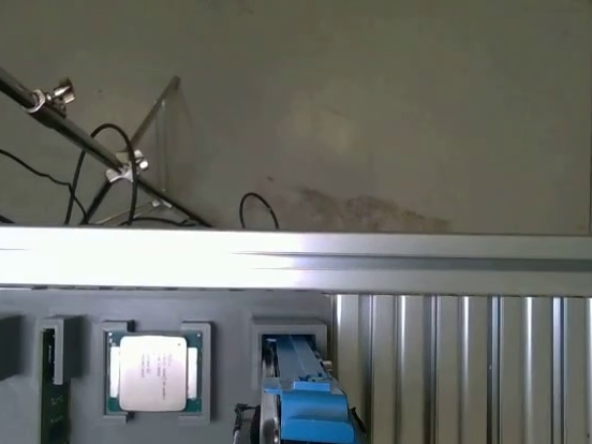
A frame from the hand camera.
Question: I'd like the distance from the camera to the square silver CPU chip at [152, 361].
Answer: 0.233 m

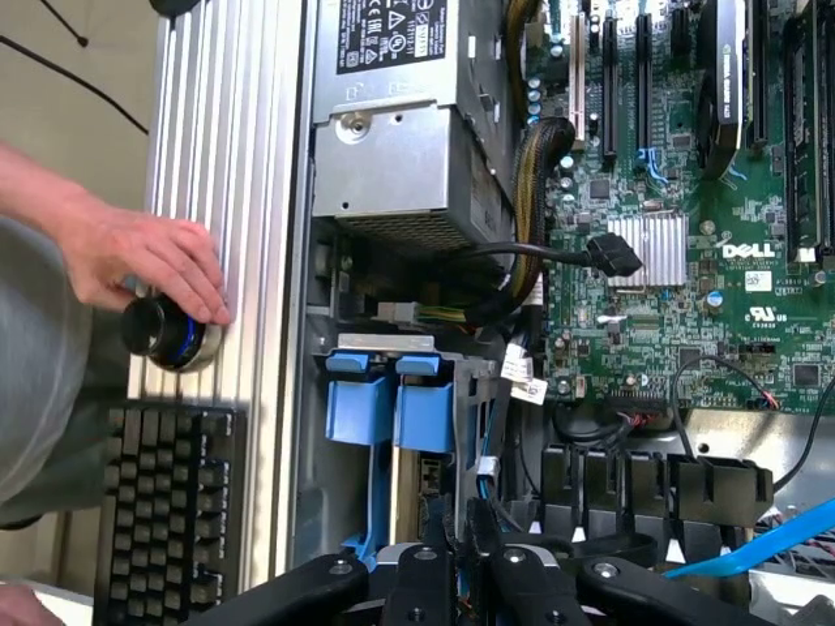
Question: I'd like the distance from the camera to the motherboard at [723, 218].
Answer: 0.307 m

